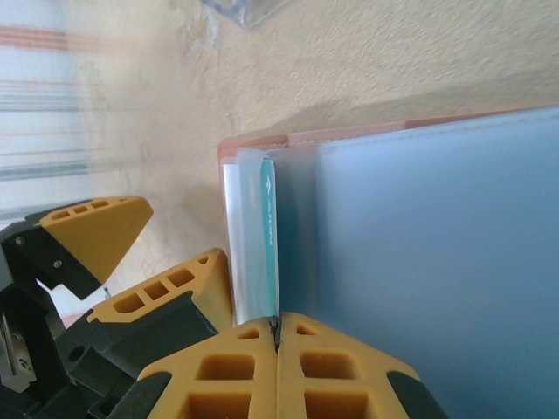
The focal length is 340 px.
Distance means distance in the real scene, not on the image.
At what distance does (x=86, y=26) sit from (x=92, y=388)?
41.8cm

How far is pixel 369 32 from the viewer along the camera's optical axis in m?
0.087

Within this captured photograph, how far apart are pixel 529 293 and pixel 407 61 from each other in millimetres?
55

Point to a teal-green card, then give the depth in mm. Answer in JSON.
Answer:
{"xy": [269, 231], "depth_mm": 119}

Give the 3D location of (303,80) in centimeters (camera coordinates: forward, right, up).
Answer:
(11.0, 0.8, 4.0)

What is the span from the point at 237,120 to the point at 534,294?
0.119 metres

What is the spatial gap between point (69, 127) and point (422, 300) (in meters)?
0.713

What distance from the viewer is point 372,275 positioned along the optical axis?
95 mm

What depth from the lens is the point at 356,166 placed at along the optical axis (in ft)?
0.307

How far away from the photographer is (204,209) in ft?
0.635

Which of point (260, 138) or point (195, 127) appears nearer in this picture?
point (260, 138)

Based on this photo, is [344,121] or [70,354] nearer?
[344,121]

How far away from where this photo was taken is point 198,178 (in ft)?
0.635

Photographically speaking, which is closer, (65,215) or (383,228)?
(383,228)

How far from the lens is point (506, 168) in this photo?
64 millimetres

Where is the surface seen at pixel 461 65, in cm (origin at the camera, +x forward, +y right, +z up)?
(7.0, 3.8, 2.9)

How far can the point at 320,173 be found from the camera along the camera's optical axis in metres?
0.106

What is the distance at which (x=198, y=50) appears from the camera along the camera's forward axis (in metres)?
0.168
